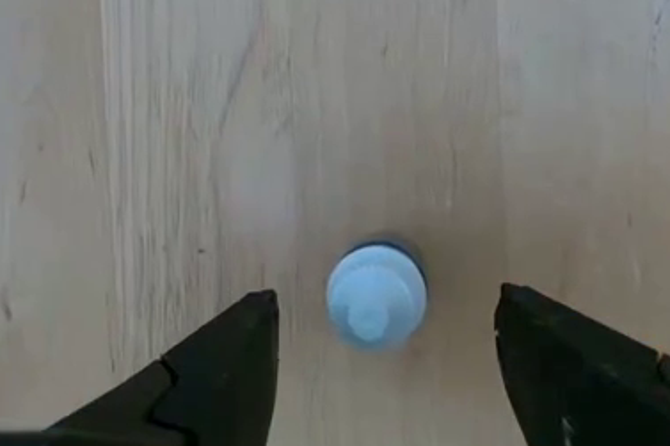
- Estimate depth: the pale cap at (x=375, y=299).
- ~8.9 centimetres.
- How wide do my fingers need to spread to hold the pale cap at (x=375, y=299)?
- ~1.7 centimetres.
